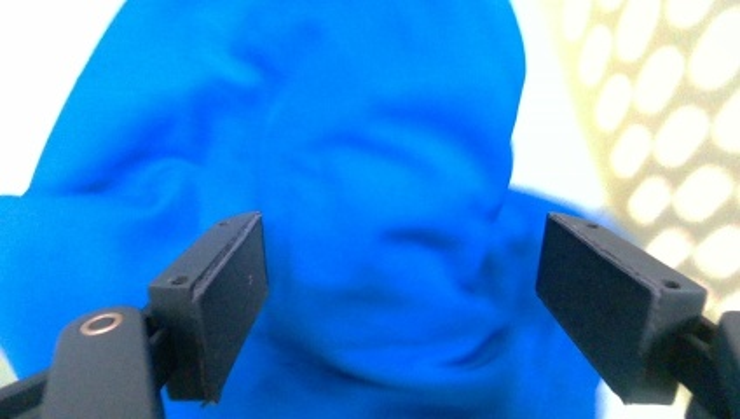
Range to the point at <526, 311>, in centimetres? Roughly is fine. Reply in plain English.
The point at <526, 311> lies at roughly 10 cm from the camera.
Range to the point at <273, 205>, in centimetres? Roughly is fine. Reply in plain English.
The point at <273, 205> lies at roughly 11 cm from the camera.
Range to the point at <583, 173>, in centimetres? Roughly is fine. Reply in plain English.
The point at <583, 173> lies at roughly 13 cm from the camera.
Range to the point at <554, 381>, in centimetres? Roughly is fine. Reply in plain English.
The point at <554, 381> lies at roughly 10 cm from the camera.
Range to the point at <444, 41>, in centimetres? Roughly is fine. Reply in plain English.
The point at <444, 41> lies at roughly 11 cm from the camera.
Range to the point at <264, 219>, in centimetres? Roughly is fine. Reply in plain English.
The point at <264, 219> lies at roughly 10 cm from the camera.
